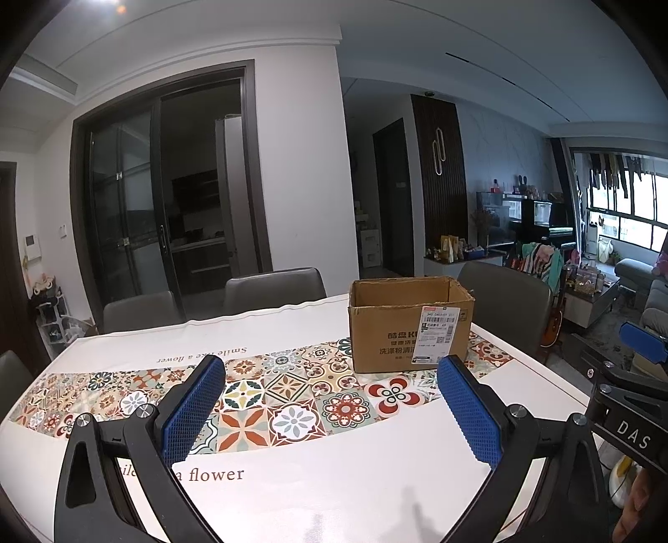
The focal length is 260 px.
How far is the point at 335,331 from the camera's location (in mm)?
678

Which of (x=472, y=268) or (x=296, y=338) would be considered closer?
(x=296, y=338)

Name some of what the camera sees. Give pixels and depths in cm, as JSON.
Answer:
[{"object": "white tablecloth", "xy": [292, 480], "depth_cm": 27.0}, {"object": "open brown cardboard box", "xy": [411, 324], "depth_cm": 44.0}]

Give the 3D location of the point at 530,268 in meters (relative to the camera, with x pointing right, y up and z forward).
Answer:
(1.167, 0.091, 1.170)

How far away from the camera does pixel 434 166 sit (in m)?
2.499

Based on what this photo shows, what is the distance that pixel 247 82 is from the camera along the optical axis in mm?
1247

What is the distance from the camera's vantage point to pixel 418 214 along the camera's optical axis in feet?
9.053

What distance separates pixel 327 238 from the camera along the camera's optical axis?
1.686m

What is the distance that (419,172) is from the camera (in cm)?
255.1

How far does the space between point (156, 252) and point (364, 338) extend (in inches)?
68.34

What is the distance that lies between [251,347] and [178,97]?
1.895 metres

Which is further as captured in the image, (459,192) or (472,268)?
(459,192)

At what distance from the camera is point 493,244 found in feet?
9.334

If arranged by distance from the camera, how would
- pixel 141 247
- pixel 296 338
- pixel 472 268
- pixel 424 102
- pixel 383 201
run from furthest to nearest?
pixel 383 201, pixel 424 102, pixel 141 247, pixel 472 268, pixel 296 338

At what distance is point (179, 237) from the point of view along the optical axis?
130.87 inches

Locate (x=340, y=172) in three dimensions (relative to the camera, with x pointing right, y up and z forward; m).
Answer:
(0.065, 0.738, 1.581)

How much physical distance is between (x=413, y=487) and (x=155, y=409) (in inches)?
12.72

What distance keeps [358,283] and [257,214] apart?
1.183 m
